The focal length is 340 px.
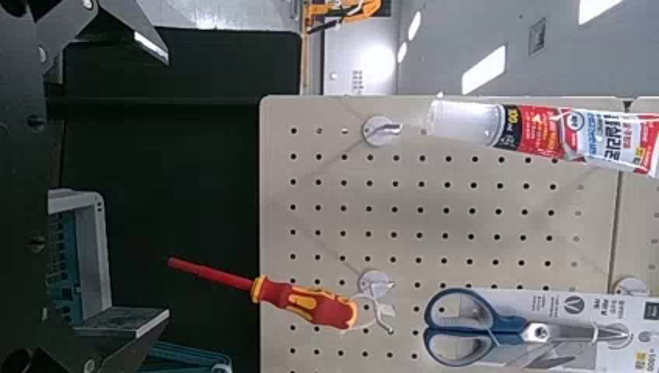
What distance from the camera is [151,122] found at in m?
0.41

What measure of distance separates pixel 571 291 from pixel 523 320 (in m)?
0.13

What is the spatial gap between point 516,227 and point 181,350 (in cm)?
36.4

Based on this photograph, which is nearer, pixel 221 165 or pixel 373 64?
pixel 221 165

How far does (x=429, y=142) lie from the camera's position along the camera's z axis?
14.70 inches

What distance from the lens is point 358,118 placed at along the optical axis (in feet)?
1.23

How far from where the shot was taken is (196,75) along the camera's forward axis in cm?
42.2

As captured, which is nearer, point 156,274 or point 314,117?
point 314,117

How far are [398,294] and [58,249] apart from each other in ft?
1.09

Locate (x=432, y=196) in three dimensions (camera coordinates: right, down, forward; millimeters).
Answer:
(113, 7, 378)

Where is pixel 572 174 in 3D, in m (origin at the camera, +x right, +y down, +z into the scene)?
(0.265, -0.017, 0.368)

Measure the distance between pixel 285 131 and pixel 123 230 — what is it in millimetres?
242

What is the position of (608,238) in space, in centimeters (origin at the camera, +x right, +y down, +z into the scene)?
(30.7, 5.4, 37.1)

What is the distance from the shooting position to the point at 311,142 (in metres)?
0.38

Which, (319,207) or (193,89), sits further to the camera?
(193,89)

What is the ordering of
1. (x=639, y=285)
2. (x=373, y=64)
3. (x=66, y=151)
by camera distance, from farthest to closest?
(x=373, y=64) → (x=66, y=151) → (x=639, y=285)

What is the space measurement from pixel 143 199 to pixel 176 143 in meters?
0.08

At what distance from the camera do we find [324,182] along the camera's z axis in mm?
383

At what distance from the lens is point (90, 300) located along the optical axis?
287 mm

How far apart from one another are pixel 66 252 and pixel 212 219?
0.15m

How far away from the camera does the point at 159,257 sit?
0.42m

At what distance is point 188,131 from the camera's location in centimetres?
40.6

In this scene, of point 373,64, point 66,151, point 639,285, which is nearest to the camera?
point 639,285
